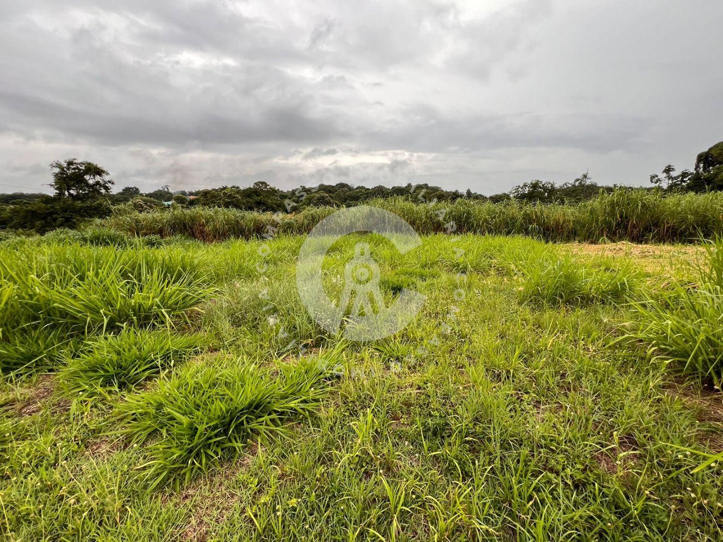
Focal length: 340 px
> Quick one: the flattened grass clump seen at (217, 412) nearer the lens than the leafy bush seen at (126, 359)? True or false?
True.
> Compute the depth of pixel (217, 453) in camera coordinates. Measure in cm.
About 190.5 cm.
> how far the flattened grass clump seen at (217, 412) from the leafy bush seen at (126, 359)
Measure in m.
About 0.959 m.
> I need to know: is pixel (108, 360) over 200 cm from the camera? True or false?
True.
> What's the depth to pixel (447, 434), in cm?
About 196.4 cm.
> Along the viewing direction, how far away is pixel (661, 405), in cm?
About 200.7 cm.
